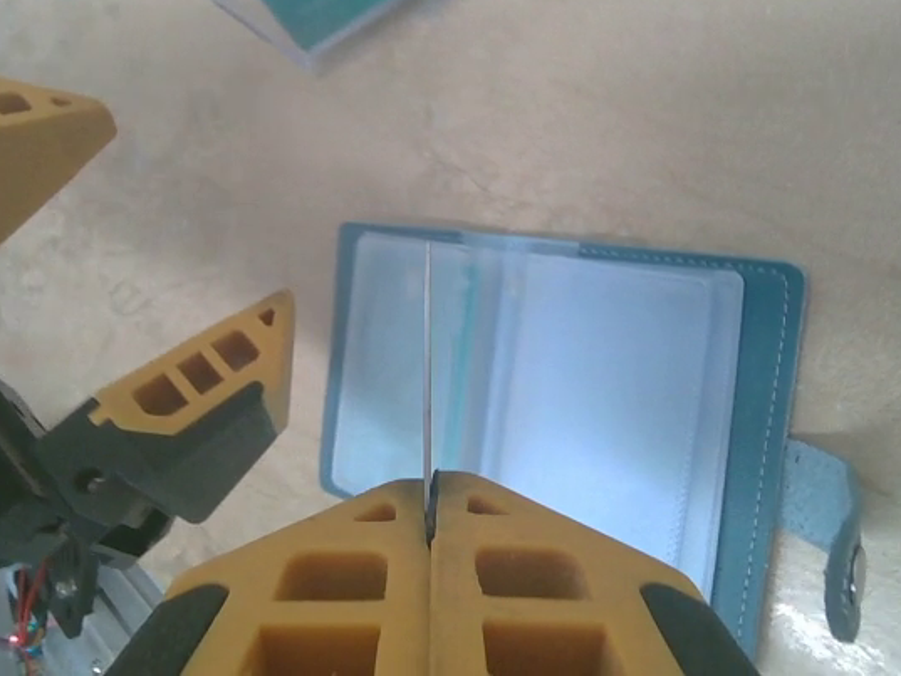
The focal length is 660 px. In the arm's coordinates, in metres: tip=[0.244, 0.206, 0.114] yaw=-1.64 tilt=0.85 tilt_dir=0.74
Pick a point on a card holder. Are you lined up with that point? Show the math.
Card holder: pixel (604, 408)
Where the gripper would land if it went straight down: (677, 426)
Gap right in the image: about -0.020 m
Gap up in the image: about 0.003 m
Image right, in the arm's axes = (cos(yaw), sin(yaw)) = (cos(-1.64), sin(-1.64)) = (-0.069, -0.998)
Image up, in the arm's axes = (-sin(yaw), cos(yaw)) = (0.998, -0.069)
Move = gap right * image right + gap up * image up = -0.020 * (-0.069, -0.998) + 0.003 * (0.998, -0.069) = (0.004, 0.020) m
New position = tip + move = (0.244, 0.206) + (0.004, 0.020) = (0.248, 0.226) m
Length of the move = sqrt(0.004^2 + 0.020^2) = 0.02040 m
Lined up (within 0.02 m)? 0.02040 >= 0.02, so no
